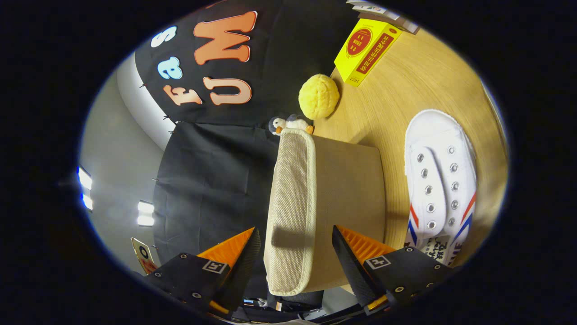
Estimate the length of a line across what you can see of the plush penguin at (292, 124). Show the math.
Physical size ≈ 18.3 cm
Edge pixels: (268, 126), (308, 123)
Size in pixels = √((308 - 268)² + (126 - 123)²) = 40 px
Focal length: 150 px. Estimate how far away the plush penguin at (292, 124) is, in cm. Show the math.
Distance from the camera = focal length · physical size / size in pixels = 150 · 18.3 / 40 = 68.6 cm
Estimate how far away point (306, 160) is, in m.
0.163
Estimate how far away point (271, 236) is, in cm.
13.8
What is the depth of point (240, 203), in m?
1.035
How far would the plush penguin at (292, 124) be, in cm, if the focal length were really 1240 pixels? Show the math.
Distance from the camera = focal length · physical size / size in pixels = 1240 · 18.3 / 40 = 567.3 cm
